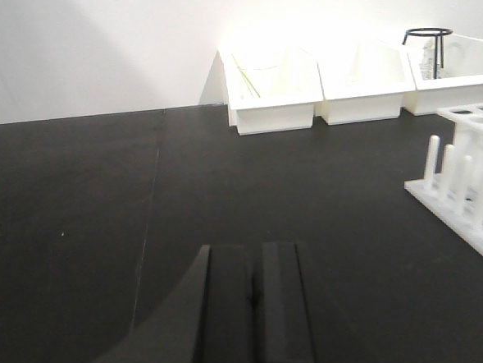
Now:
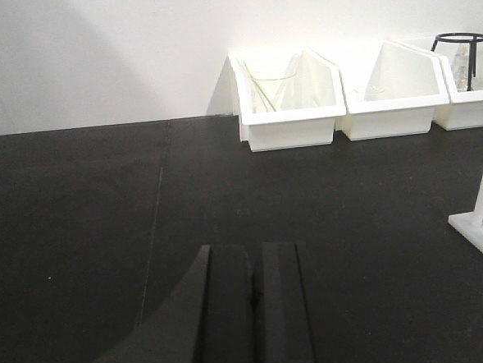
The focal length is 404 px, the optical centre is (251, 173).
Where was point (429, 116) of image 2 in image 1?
[398, 102]
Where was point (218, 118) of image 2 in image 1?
[209, 107]
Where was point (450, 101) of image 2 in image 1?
[416, 88]
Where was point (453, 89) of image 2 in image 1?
[418, 78]
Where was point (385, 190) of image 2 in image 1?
[354, 165]
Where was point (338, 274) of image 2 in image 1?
[308, 228]
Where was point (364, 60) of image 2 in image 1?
[343, 53]
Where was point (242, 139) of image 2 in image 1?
[231, 124]
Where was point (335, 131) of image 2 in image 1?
[315, 117]
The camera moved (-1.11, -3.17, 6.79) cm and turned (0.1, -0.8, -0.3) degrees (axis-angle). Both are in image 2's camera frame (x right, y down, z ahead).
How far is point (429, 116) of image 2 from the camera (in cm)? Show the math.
In image 1: (398, 102)
Lens distortion: small
Corrected for the turn = (398, 102) rotated by (-0.1, 0.8, 0.3) degrees = (405, 103)
Shift in x = 405 - 429 = -24 px
Pixels from centre = 405 - 251 = 154 px
Depth = (focal length * move right - pixels from centre * move ahead) / shift = (404 * (-1.11) - 154 * 6.79) / (-24) = (-448.44 - 1045.66) / (-24) = -1494.1 / (-24) = 62.3 cm
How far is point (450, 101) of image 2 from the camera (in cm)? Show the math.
In image 1: (416, 88)
Lens distortion: small
Corrected for the turn = (416, 88) rotated by (-0.1, 0.8, 0.3) degrees = (423, 89)
Shift in x = 423 - 450 = -27 px
Pixels from centre = 423 - 251 = 172 px
Depth = (focal length * move right - pixels from centre * move ahead) / shift = (404 * (-1.11) - 172 * 6.79) / (-27) = (-448.44 - 1167.88) / (-27) = -1616.32 / (-27) = 59.9 cm
